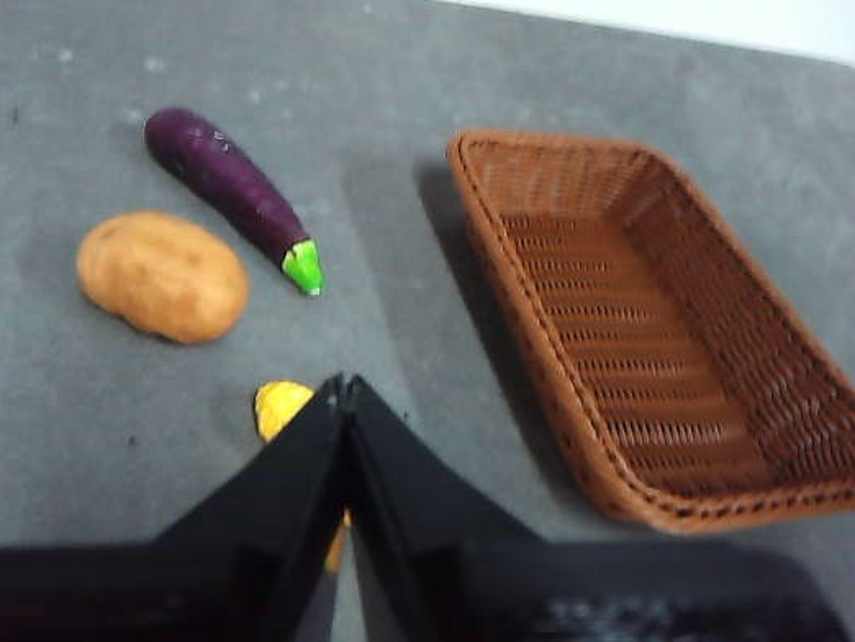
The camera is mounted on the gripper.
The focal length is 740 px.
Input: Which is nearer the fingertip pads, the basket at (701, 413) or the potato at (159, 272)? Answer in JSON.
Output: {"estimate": "potato"}
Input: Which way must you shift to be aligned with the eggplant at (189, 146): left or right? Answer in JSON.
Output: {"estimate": "left"}
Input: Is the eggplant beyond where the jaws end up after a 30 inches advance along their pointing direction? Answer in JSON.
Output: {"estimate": false}
